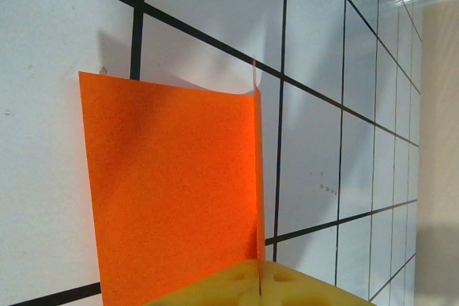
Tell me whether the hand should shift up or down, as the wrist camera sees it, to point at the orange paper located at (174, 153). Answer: Up
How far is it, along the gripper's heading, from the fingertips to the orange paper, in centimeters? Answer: About 4.1 cm
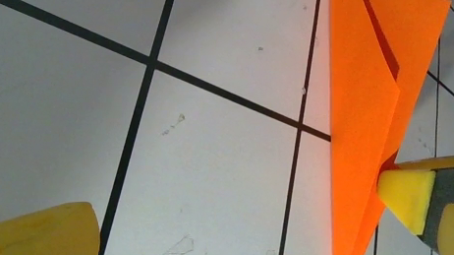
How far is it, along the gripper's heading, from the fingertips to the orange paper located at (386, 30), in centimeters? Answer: About 15.9 cm
